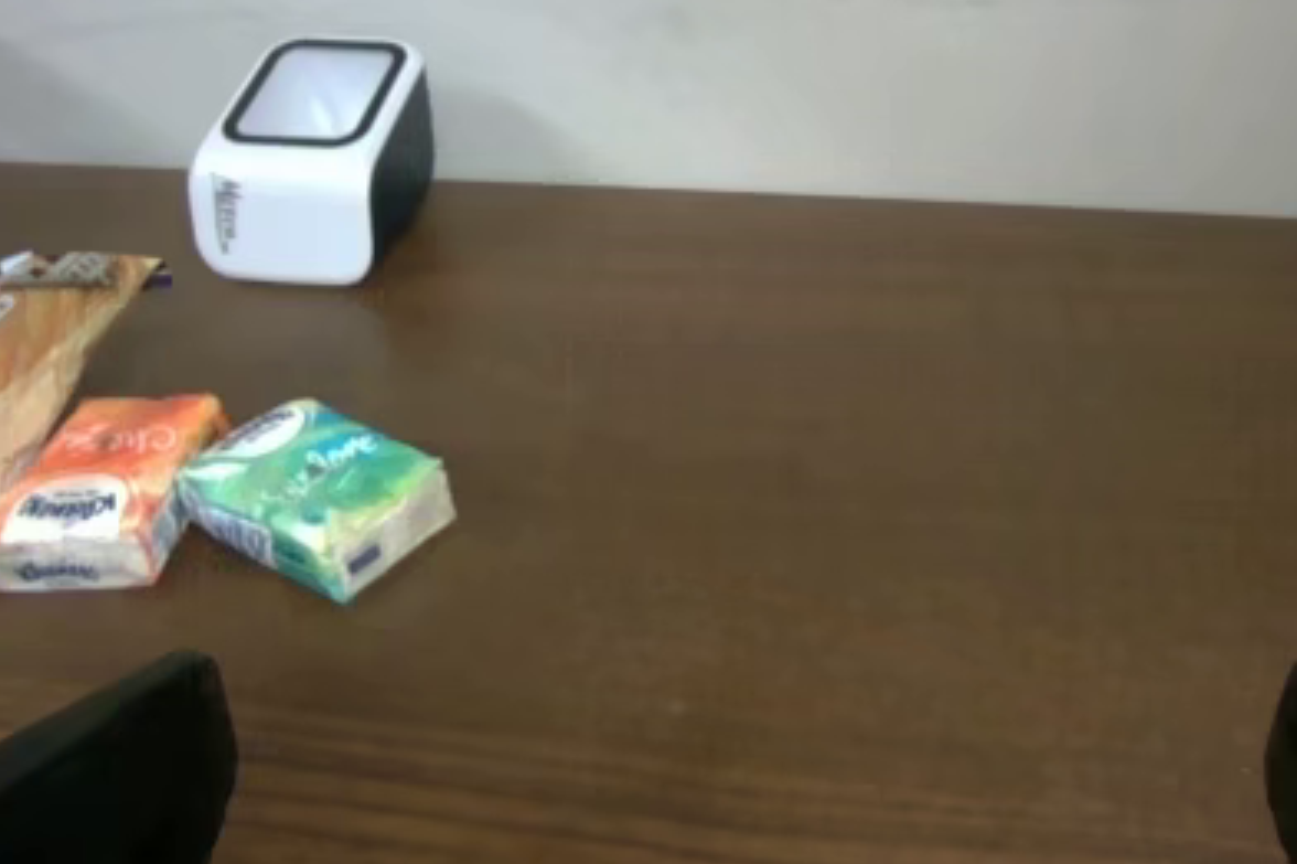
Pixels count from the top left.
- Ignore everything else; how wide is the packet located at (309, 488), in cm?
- ~7.8 cm
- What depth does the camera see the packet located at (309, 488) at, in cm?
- ~34.7 cm
